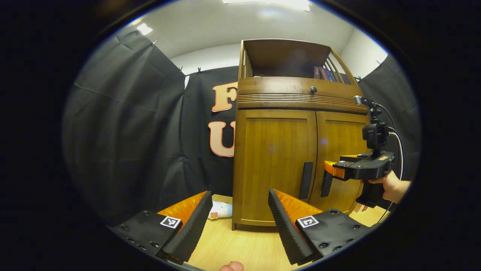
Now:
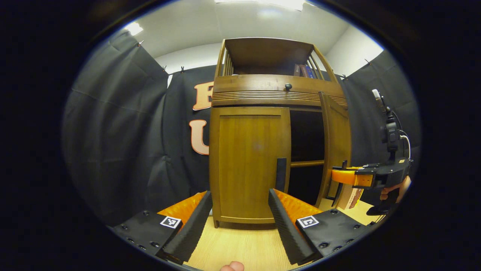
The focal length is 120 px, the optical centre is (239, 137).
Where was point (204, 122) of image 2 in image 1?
[224, 123]
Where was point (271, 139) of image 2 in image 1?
[297, 142]
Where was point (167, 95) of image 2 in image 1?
[185, 95]
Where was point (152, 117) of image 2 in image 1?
[169, 118]
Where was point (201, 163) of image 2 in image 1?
[219, 165]
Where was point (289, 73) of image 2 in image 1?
[310, 76]
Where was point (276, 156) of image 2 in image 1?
[303, 160]
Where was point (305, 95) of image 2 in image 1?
[329, 99]
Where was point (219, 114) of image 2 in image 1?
[245, 116]
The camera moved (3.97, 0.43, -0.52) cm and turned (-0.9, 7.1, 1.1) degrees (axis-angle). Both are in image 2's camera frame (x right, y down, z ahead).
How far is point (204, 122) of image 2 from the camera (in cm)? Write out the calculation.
Same point in image 1: (224, 123)
Lens distortion: small
Corrected for the turn = (224, 123) rotated by (0.9, -7.1, -1.1) degrees = (208, 121)
Disparity in x = 208 − 204 = 4 px, too small to triangulate
Estimated depth ≈ 90.9 cm
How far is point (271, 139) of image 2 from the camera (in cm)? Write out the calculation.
Same point in image 1: (297, 142)
Lens distortion: too large to triangulate
Estimated depth ≈ 39.4 cm
